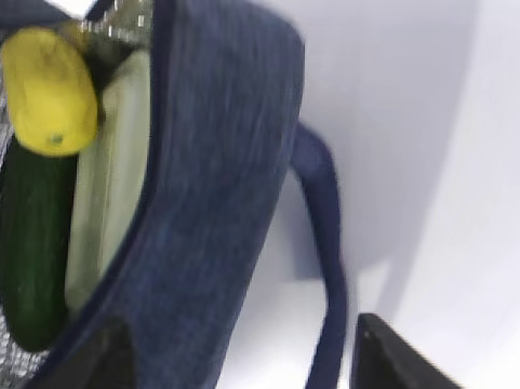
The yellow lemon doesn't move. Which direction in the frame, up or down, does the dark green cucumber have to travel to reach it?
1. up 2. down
1. up
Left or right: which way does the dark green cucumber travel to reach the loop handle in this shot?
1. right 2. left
1. right
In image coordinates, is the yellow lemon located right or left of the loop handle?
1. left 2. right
1. left
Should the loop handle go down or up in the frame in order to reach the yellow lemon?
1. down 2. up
2. up
